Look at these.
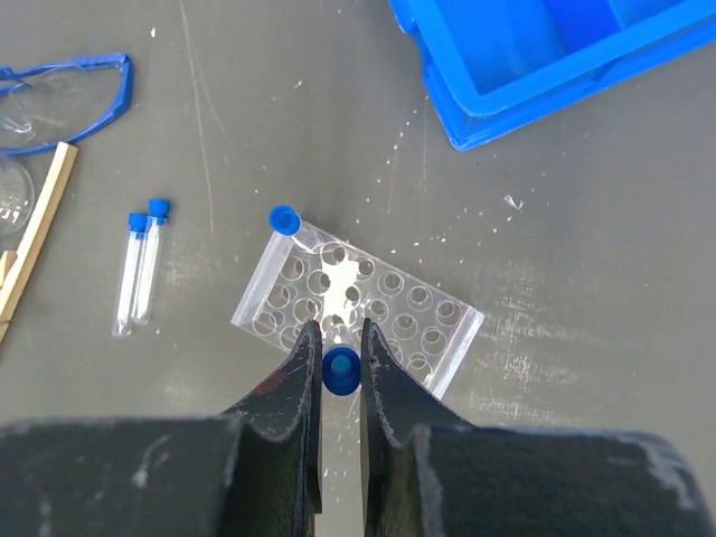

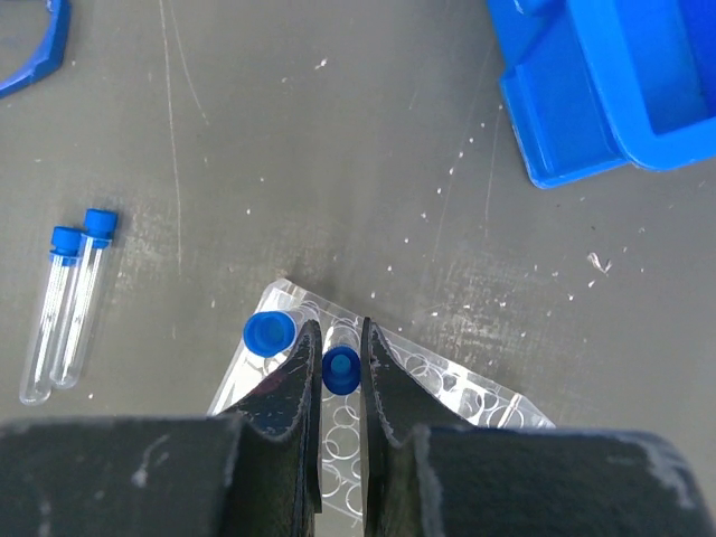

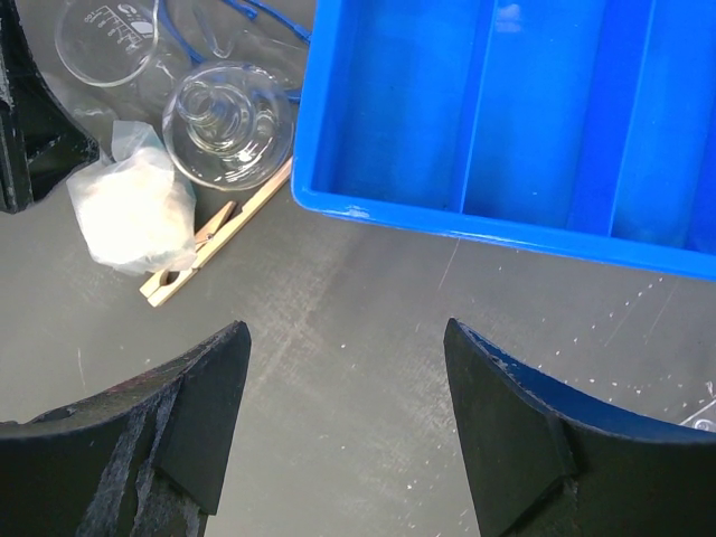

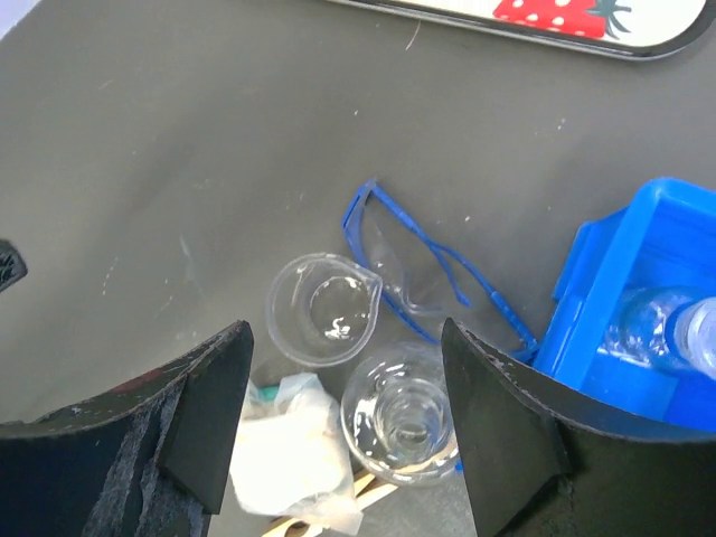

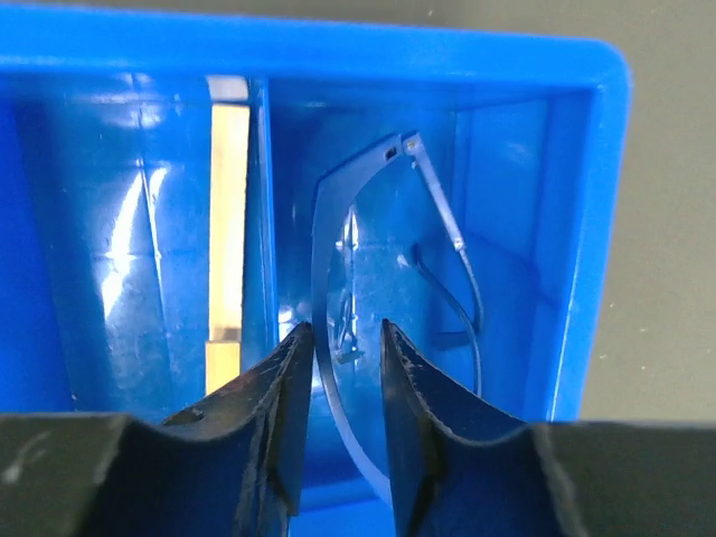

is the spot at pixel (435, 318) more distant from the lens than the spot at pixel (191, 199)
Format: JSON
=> {"result": true}
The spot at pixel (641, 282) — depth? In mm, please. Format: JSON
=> {"result_mm": 240}
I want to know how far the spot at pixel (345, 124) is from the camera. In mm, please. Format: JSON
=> {"result_mm": 172}
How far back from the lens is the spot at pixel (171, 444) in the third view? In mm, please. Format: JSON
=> {"result_mm": 85}
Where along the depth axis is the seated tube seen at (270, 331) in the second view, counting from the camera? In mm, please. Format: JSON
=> {"result_mm": 121}
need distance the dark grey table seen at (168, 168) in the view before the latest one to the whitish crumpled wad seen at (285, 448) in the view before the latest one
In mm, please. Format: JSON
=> {"result_mm": 210}
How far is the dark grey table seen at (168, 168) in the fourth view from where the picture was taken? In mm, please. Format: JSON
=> {"result_mm": 314}
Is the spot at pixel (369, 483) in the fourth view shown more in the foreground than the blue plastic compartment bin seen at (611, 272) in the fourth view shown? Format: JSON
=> {"result": false}
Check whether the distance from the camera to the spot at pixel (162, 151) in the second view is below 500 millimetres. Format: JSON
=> {"result": true}
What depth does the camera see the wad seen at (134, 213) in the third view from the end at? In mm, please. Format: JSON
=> {"result_mm": 271}
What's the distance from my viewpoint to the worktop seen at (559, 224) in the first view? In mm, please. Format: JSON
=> {"result_mm": 276}
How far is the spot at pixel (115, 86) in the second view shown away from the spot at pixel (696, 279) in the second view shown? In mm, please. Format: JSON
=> {"result_mm": 294}
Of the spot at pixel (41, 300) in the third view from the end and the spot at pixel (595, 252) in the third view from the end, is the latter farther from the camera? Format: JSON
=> {"result": false}
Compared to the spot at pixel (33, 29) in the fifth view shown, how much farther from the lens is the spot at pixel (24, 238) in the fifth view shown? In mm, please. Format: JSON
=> {"result_mm": 67}
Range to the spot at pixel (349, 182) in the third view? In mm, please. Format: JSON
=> {"result_mm": 303}
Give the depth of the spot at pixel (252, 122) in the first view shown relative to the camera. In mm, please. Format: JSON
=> {"result_mm": 299}
